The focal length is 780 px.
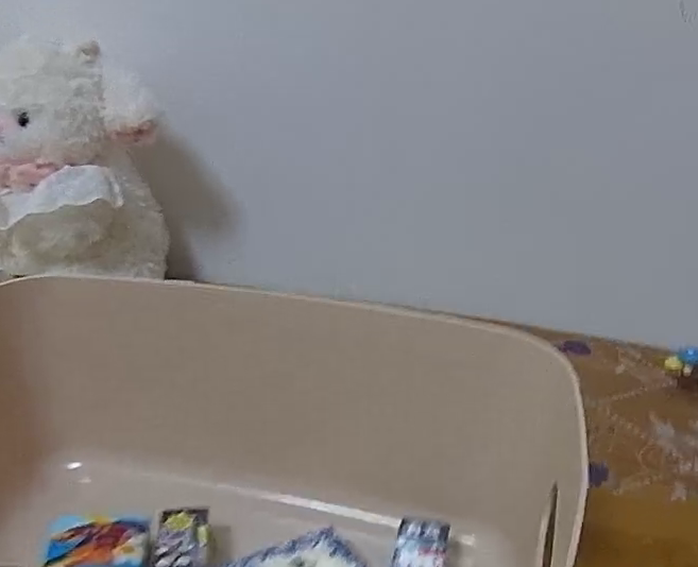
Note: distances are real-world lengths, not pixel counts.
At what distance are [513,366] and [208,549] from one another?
0.530 feet

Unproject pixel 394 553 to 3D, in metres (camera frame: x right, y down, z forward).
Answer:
(0.022, 0.129, 0.367)

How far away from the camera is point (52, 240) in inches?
21.09

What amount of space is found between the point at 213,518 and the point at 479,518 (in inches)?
5.32

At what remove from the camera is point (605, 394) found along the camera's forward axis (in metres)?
0.524

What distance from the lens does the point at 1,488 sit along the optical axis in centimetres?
39.2

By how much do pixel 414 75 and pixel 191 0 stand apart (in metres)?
0.182

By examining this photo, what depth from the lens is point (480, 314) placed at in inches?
24.58

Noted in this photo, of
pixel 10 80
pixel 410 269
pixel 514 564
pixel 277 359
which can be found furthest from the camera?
pixel 410 269

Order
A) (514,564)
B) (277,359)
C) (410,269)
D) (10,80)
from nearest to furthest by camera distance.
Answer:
(514,564) < (277,359) < (10,80) < (410,269)

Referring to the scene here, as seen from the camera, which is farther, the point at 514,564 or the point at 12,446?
the point at 12,446

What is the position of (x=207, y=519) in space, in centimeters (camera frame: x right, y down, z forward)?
(-6.8, 11.1, 36.4)

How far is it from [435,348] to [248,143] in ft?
1.059

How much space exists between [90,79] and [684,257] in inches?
17.74

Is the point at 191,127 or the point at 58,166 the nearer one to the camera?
the point at 58,166

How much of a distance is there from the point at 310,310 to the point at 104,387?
127mm

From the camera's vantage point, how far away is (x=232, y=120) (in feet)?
2.022

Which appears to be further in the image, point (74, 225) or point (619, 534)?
point (74, 225)

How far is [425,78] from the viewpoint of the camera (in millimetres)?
565

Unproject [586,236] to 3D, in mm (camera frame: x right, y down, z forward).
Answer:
(175, -39, 576)

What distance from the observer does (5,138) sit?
53.7cm

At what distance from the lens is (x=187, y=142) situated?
0.633m

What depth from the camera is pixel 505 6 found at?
531mm
